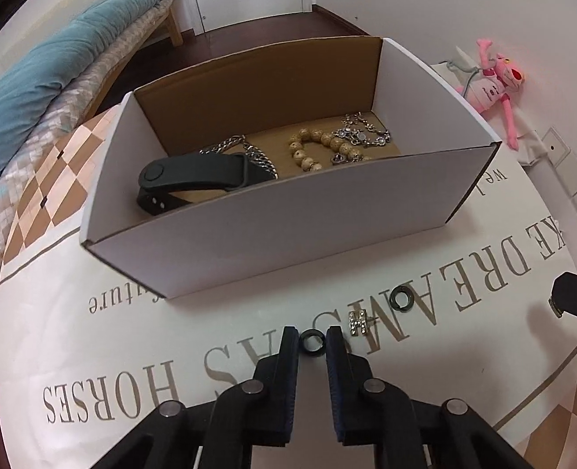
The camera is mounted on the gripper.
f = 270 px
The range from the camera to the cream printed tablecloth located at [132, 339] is 0.134m.
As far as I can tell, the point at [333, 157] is 0.171m from the camera.
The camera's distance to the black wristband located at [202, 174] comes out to 0.116m.
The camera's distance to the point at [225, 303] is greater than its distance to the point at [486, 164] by 0.041m.
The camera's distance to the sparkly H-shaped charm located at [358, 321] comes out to 0.127m.
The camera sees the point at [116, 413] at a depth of 0.111m.
